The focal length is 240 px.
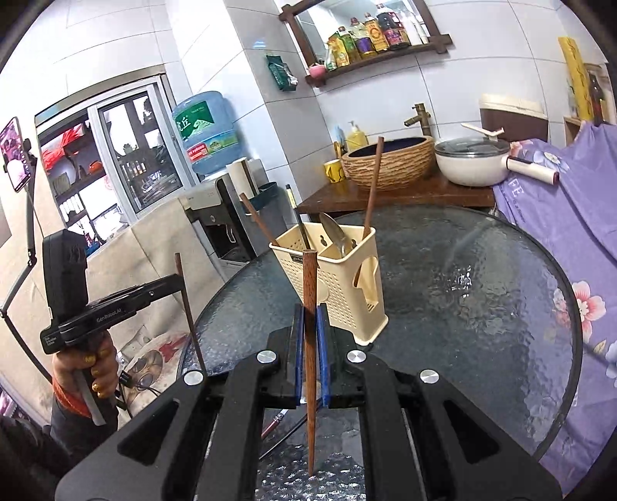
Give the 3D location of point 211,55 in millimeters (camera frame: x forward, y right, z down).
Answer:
(835, -499, -993)

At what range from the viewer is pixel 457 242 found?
17.24 inches

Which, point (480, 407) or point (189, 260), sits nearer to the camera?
point (480, 407)

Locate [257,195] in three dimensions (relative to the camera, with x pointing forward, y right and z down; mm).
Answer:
(965, -212, -226)

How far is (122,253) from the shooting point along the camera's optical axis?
2.868 ft

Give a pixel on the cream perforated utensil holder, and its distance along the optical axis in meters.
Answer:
(347, 285), 0.263 meters

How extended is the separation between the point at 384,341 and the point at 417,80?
1.107 meters

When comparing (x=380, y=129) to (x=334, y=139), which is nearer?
(x=380, y=129)

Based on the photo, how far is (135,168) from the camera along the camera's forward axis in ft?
3.195

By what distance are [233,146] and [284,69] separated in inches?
17.59

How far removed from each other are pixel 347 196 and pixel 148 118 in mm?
1171

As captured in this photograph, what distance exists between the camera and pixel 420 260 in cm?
43.9

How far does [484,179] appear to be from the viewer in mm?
554

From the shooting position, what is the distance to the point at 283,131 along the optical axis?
97.9 cm

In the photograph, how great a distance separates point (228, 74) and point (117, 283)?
113.3 cm

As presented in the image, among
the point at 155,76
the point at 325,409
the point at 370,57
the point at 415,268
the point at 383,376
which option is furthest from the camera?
the point at 155,76

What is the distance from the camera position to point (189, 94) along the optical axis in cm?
105.7

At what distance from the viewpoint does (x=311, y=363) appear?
120mm
